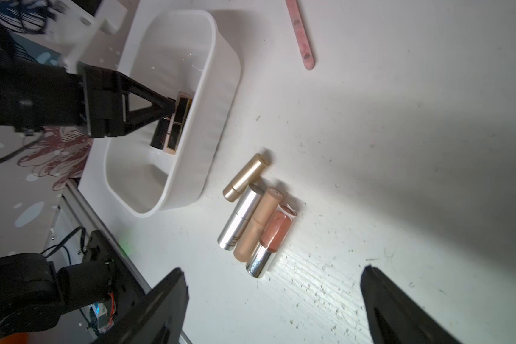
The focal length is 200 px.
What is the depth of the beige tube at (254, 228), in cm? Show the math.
Actual size ≈ 8.5 cm
Edges: (237, 259), (277, 190)
Size in the image = √((277 − 237)² + (259 − 190)²) = 80 px
Depth = focal length × actual size ÷ size in the image = 200 × 8.5 ÷ 80 = 21.2 cm
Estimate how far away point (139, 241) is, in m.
0.339
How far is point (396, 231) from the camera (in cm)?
17.2
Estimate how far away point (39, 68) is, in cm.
18.4
